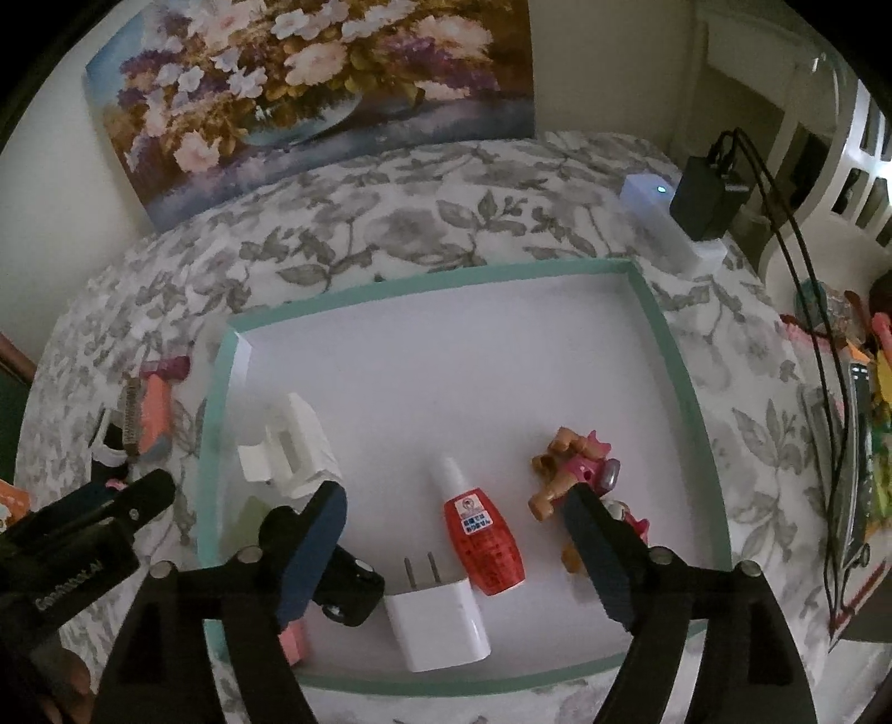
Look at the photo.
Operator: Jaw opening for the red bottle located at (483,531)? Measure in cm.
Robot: 2.6 cm
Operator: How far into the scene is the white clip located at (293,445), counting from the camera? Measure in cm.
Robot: 16.8 cm
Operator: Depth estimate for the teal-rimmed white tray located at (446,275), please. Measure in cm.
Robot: 20.7 cm
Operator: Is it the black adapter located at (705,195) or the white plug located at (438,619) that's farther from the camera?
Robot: the black adapter
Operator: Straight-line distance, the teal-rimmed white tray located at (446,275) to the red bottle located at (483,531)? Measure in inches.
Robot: 5.9 in
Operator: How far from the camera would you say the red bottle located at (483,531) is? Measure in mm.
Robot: 150 mm
